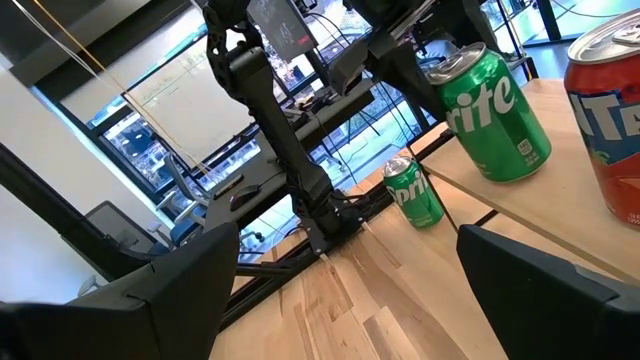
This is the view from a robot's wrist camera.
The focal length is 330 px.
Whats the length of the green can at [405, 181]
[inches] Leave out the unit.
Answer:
5.1
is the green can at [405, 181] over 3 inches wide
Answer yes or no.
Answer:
No
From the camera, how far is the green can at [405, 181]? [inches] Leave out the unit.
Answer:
20.2
